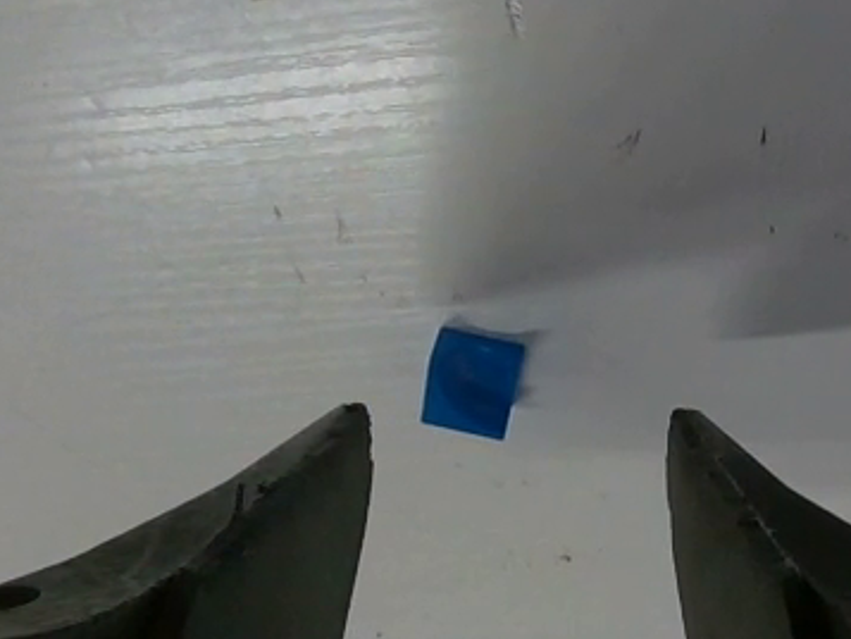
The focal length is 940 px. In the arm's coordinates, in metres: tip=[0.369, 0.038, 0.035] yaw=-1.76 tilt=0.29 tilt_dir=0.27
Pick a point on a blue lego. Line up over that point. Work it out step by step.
Blue lego: at (473, 382)
Spot straight below the gripper: (536, 343)
Gap right in the image: about -0.011 m
Gap up in the image: about -0.006 m
Image right, in the arm's axes = (cos(yaw), sin(yaw)) = (cos(-1.76), sin(-1.76)) = (-0.188, -0.982)
Image up, in the arm's axes = (-sin(yaw), cos(yaw)) = (0.982, -0.188)
Move = gap right * image right + gap up * image up = -0.011 * (-0.188, -0.982) + (-0.006) * (0.982, -0.188) = (-0.004, 0.012) m
Target = tip + move = (0.369, 0.038) + (-0.004, 0.012) = (0.365, 0.050) m
Length of the move = sqrt((-0.004)^2 + 0.012^2) = 0.013 m
Lined up before the move (within 0.02 m)? 0.013 < 0.02, so yes
